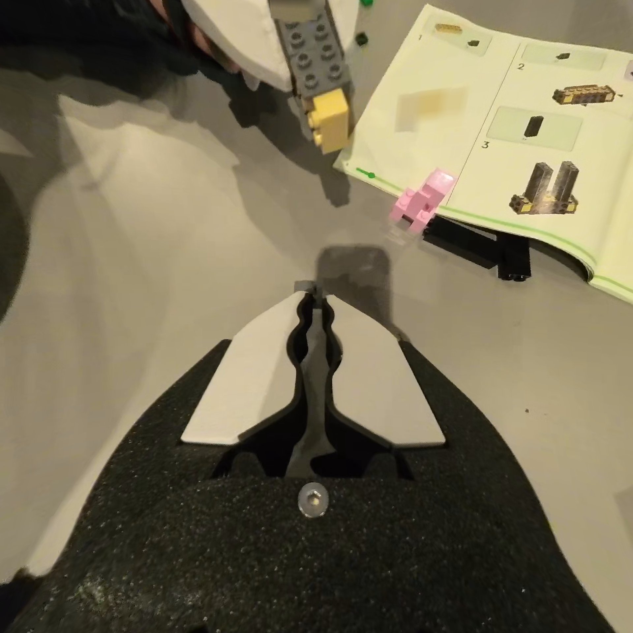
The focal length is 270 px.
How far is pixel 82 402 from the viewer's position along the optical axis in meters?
0.157

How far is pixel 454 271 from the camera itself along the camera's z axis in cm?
17.8

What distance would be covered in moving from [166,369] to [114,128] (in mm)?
182

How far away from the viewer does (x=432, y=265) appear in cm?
17.8

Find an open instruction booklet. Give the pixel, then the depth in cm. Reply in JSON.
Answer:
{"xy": [513, 103], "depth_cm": 19.8}

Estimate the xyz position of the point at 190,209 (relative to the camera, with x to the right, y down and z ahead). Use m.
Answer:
(-0.087, -0.074, 0.183)

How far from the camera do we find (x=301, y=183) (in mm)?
189

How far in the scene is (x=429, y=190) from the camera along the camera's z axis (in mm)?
149

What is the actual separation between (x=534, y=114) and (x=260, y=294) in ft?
0.775

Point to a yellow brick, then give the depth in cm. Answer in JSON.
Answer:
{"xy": [332, 123], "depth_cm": 9.0}

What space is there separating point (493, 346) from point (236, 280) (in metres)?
0.170

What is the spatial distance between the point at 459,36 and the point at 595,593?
15.14 inches

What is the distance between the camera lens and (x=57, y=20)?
0.184 metres

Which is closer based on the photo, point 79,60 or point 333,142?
point 333,142

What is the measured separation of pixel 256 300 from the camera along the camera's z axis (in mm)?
171

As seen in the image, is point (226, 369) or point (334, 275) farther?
point (334, 275)

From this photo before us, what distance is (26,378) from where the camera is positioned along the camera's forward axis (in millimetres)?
159

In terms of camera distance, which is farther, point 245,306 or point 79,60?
point 79,60

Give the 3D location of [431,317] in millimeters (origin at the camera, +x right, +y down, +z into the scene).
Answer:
(74, 1, 171)
